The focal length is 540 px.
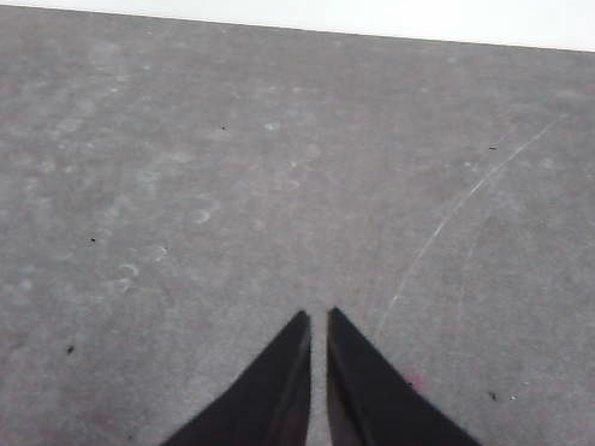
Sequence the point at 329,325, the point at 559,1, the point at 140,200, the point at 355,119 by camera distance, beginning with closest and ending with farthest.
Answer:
the point at 329,325 → the point at 140,200 → the point at 355,119 → the point at 559,1

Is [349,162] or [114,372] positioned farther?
[349,162]

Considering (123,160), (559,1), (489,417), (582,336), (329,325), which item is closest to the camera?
(329,325)

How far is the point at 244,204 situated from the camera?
1.212 feet

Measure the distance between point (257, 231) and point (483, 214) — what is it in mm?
159

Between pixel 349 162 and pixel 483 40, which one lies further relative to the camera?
pixel 483 40

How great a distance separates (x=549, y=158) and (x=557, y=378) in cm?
24.1

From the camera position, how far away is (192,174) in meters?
0.396

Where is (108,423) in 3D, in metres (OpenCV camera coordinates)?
(-0.078, 0.083, 0.234)

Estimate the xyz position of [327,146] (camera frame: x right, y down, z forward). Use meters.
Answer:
(0.025, -0.064, 0.445)

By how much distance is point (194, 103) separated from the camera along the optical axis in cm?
49.6

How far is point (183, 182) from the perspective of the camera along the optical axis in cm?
38.8

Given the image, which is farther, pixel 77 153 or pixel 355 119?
pixel 355 119

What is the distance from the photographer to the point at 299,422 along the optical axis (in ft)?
0.333

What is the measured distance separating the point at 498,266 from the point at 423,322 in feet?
0.243

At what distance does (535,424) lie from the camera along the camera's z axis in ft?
0.794

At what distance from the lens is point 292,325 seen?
4.50 inches

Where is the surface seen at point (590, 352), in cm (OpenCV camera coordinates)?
(15.1, 6.7, 27.8)

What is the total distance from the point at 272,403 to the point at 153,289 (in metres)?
0.229

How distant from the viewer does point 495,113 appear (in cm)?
51.8

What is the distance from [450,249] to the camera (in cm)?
34.1

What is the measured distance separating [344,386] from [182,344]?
0.192m

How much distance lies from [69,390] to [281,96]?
1.141ft
